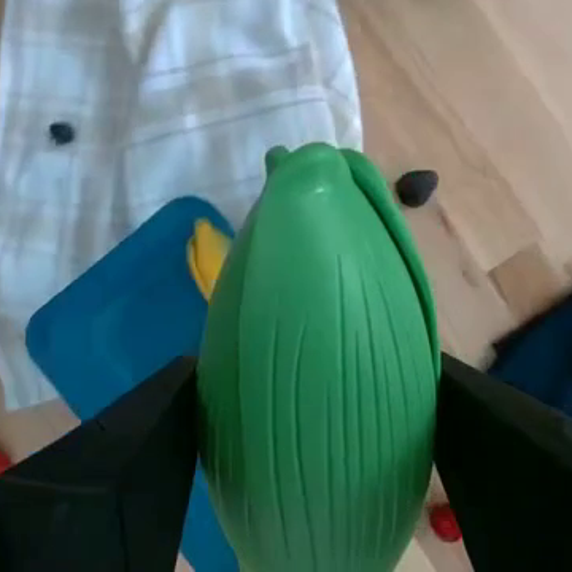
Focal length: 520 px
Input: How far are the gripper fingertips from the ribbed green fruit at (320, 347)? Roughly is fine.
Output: ~0.04 meters
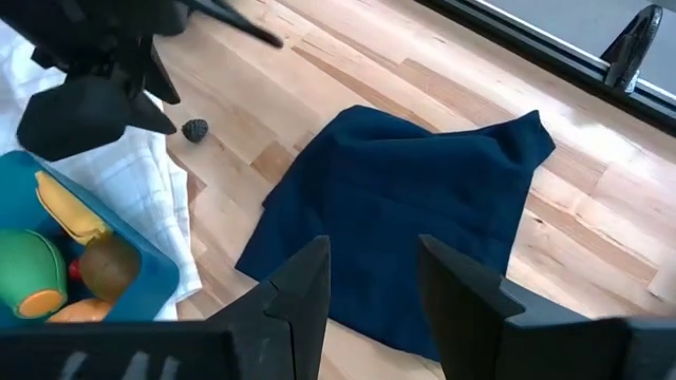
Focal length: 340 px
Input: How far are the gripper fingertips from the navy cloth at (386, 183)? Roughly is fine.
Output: ~0.21 meters
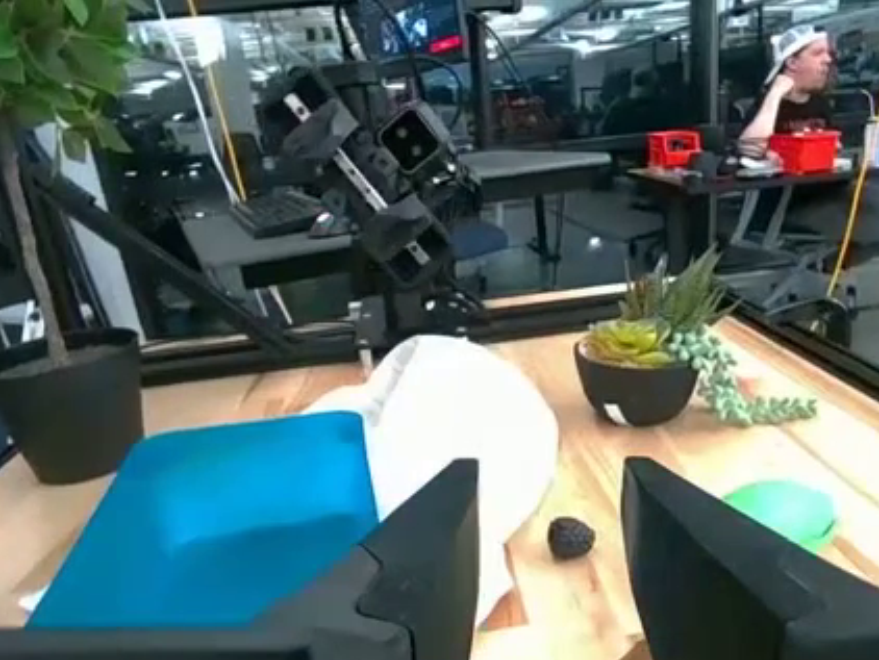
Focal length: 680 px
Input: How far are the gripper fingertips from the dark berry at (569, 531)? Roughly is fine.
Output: ~0.29 meters
